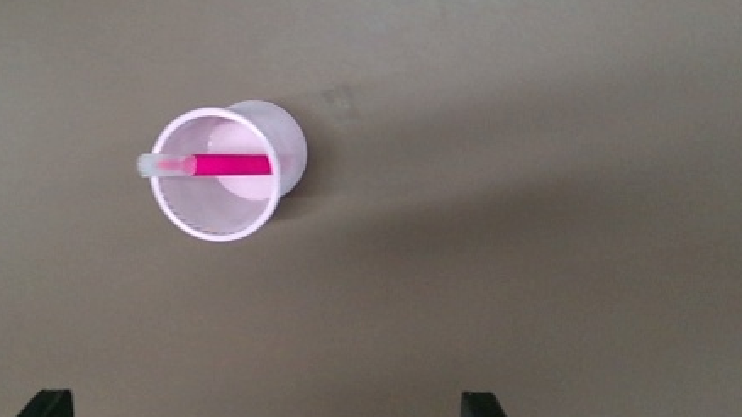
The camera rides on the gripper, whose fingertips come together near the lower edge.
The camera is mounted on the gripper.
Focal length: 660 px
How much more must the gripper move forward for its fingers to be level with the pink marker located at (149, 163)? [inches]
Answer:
About 10.4 in, forward only.
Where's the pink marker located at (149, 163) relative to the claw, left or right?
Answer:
My answer: left.
